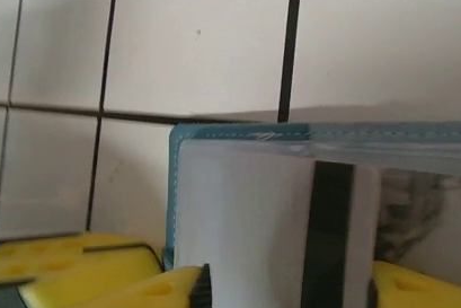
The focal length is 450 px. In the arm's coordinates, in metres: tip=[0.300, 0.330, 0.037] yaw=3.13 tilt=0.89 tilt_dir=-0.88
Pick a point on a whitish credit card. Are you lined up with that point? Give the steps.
Whitish credit card: at (250, 244)
Going straight down, the gripper lands at: (291, 286)
Error right in the picture: about -0.015 m
Error up in the picture: about 0.008 m
Picture right, in the arm's axes = (cos(yaw), sin(yaw)) = (cos(3.13), sin(3.13)) = (-1.000, 0.012)
Picture up, in the arm's axes = (-sin(yaw), cos(yaw)) = (-0.012, -1.000)
Move = error right * picture right + error up * picture up = -0.015 * (-1.000, 0.012) + 0.008 * (-0.012, -1.000) = (0.015, -0.008) m
Target = tip + move = (0.300, 0.330) + (0.015, -0.008) = (0.315, 0.322) m
Length of the move = sqrt(0.015^2 + (-0.008)^2) = 0.017 m
Lined up (within 0.02 m)? 0.017 < 0.02, so yes
